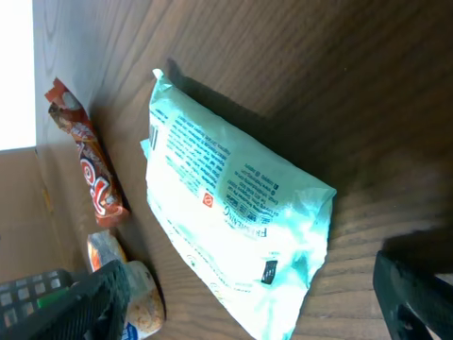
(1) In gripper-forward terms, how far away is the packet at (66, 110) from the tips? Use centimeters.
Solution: The along-axis distance from the fingertips to the packet at (66, 110) works out to 23.6cm.
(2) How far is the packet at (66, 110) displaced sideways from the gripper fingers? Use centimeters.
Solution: Compared with the fingertips, the packet at (66, 110) sits off to the side by 19.1cm left.
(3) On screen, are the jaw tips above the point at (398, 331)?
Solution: Yes.
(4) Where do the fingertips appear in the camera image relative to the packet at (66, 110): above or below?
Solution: In the camera image, the fingertips are below the packet at (66, 110).
